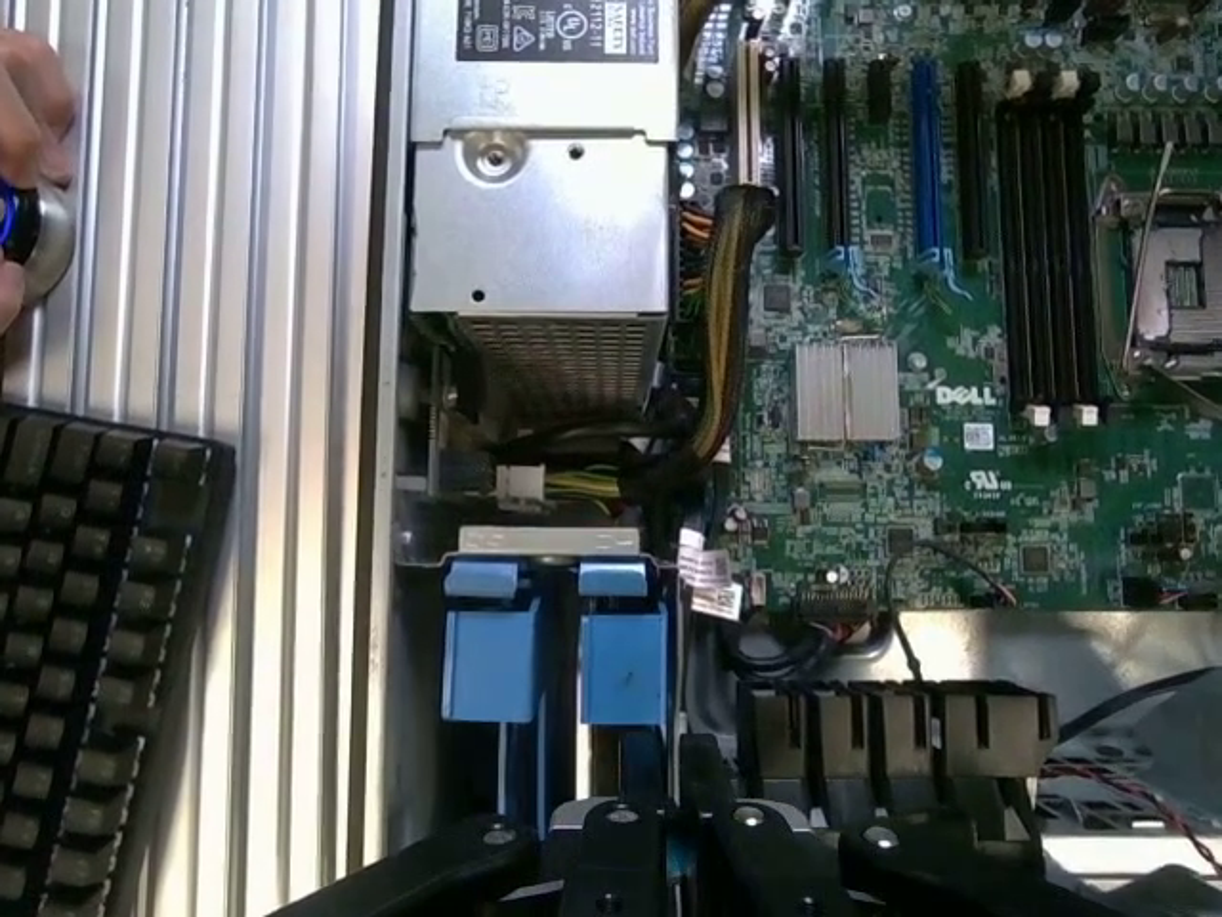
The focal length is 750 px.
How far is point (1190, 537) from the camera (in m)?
0.31
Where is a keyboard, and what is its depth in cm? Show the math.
Pixel: (94, 650)
Endpoints: (117, 425), (117, 862)
Apparent size = 862 − 425 = 437 px
Actual size ≈ 17.8 cm
Depth = focal length × actual size ÷ apparent size = 750 × 17.8 ÷ 437 = 30.5 cm
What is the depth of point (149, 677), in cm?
30.6
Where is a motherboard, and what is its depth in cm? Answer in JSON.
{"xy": [955, 381], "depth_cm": 32.5}
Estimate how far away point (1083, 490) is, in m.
0.32
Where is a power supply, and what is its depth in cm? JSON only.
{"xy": [545, 230], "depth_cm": 18.1}
